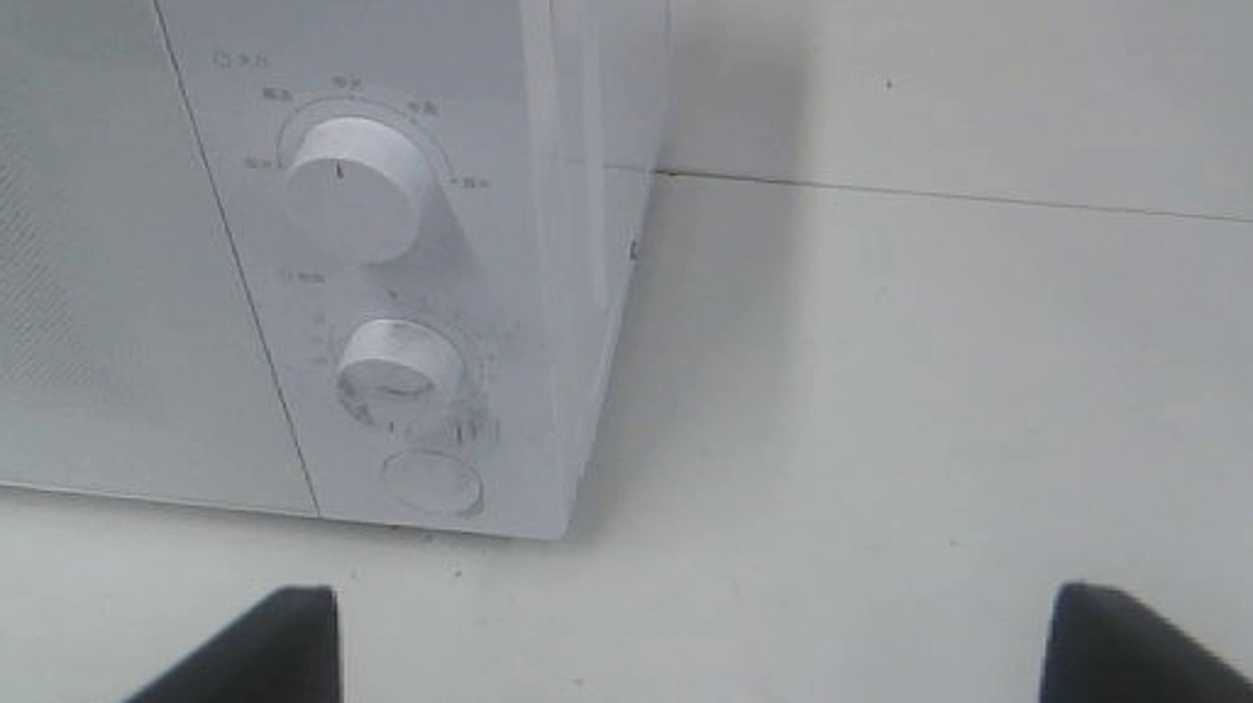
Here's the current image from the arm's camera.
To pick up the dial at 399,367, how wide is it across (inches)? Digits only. 1.5
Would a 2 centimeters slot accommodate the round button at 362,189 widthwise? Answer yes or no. No.
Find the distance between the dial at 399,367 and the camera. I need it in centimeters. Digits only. 36.6
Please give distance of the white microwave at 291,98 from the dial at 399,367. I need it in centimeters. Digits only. 8.6
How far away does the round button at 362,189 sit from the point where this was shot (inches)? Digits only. 12.5
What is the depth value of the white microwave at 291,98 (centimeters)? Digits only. 32.1
